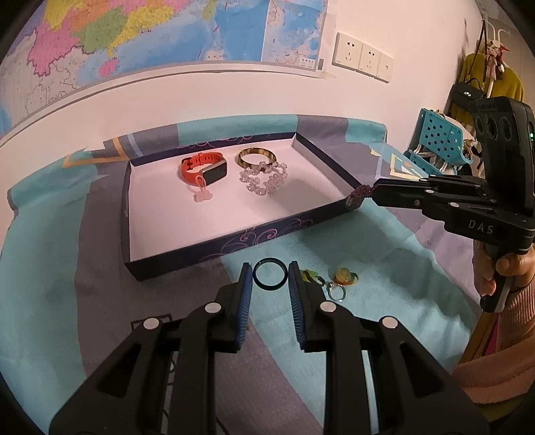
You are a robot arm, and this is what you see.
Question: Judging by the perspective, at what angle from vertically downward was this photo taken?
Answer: About 44 deg.

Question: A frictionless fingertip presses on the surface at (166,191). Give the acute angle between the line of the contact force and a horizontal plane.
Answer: About 89 deg.

